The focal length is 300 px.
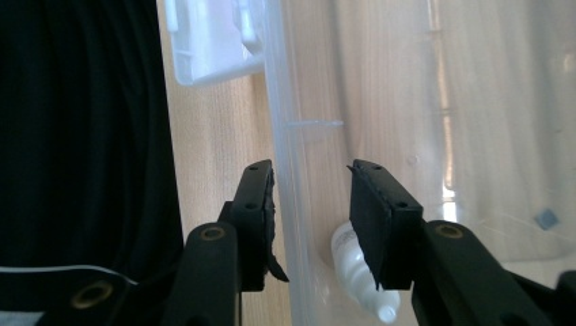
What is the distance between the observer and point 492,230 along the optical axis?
0.618 ft

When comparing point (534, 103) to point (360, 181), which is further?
point (534, 103)

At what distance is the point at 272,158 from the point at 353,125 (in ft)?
0.19

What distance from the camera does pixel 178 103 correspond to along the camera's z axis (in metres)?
0.20

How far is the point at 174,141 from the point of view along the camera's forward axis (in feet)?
0.67

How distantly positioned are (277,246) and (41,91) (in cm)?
16.9

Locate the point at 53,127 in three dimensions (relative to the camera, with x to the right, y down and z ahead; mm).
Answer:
(-138, -21, 173)

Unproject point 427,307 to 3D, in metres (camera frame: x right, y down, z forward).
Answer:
(0.031, 0.032, 0.066)

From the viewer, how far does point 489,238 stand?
7.43 inches

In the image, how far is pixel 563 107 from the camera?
18.2 centimetres

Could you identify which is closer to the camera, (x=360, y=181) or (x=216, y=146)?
(x=360, y=181)

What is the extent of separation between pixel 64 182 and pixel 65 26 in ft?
0.32

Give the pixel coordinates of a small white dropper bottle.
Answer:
(356, 270)

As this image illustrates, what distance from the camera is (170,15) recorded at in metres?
0.13

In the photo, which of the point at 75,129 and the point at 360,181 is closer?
the point at 360,181

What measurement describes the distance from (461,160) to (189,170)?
0.18m

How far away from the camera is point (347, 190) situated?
0.20m

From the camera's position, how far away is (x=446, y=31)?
18.5 cm
